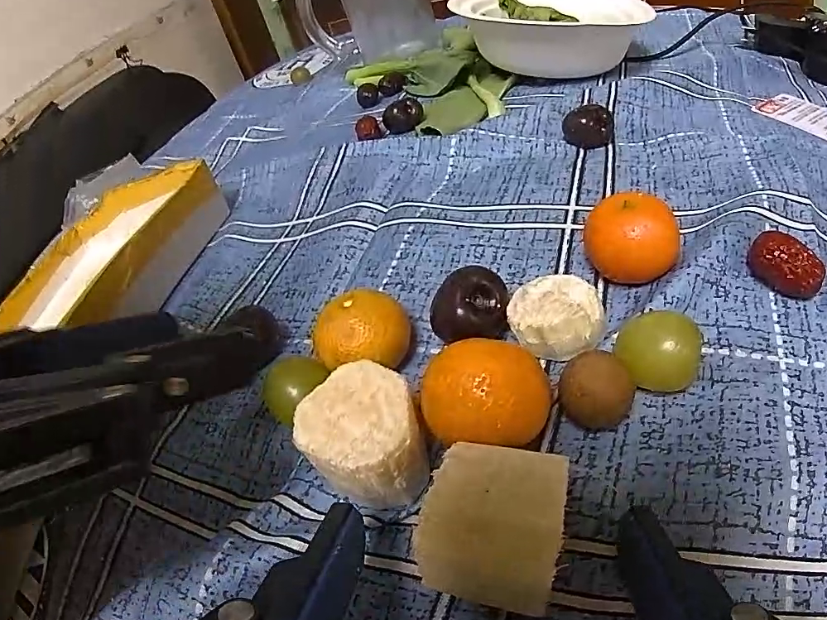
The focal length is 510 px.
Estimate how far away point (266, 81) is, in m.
0.50
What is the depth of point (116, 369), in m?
0.10
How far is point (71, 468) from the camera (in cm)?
7.1
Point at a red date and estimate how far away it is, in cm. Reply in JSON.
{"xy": [786, 262], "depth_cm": 15.3}
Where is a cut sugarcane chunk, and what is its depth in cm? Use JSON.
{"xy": [490, 526], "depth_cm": 9.9}
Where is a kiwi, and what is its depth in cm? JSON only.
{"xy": [596, 389], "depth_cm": 13.2}
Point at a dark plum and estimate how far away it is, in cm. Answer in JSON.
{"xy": [469, 304], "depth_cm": 16.1}
